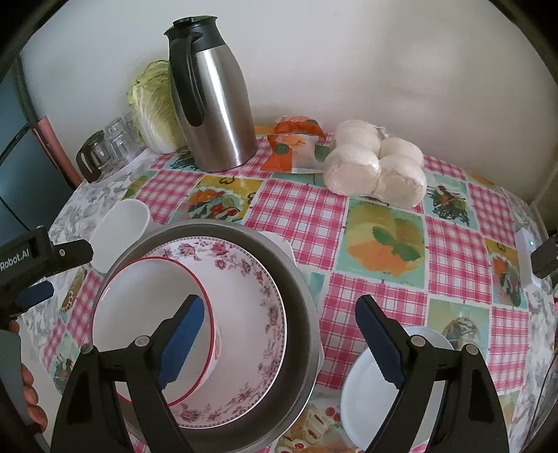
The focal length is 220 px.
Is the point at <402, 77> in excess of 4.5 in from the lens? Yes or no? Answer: yes
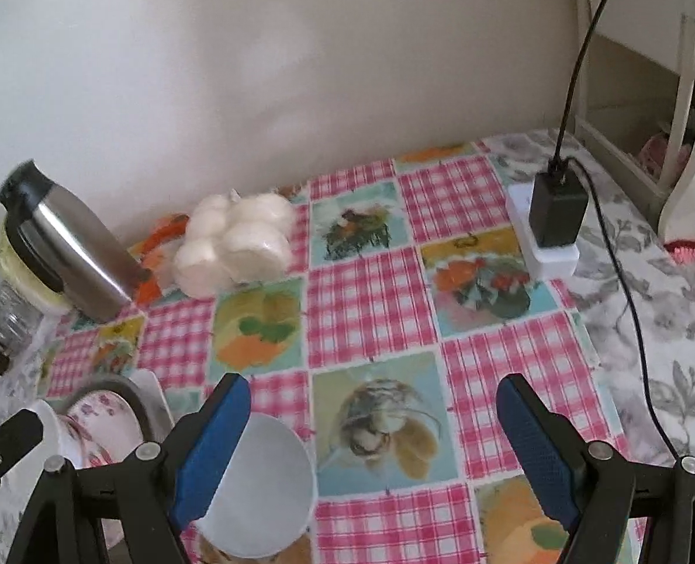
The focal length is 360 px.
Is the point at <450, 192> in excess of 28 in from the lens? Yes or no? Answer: no
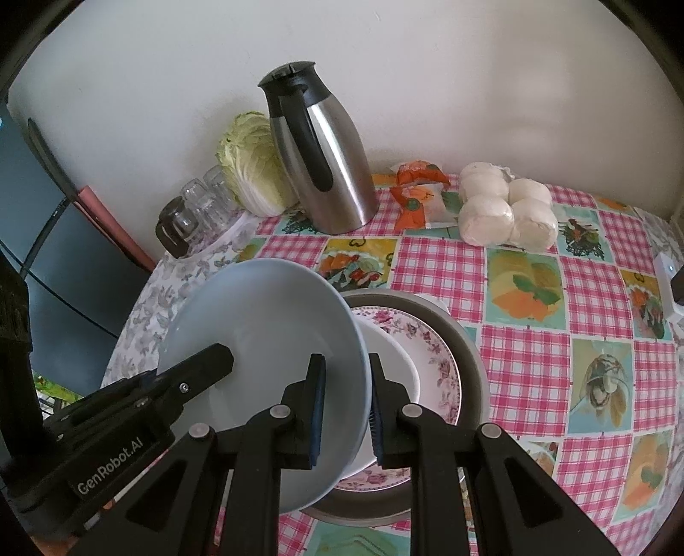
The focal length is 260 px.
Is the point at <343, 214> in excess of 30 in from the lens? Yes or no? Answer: no
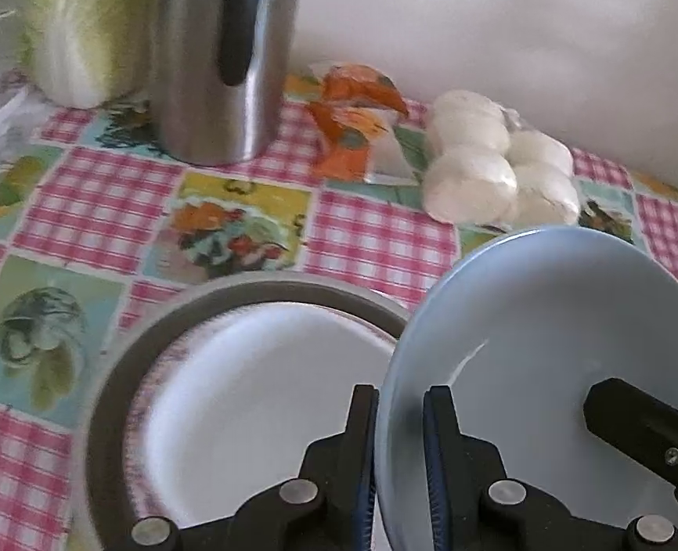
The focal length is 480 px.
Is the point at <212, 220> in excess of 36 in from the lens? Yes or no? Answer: no
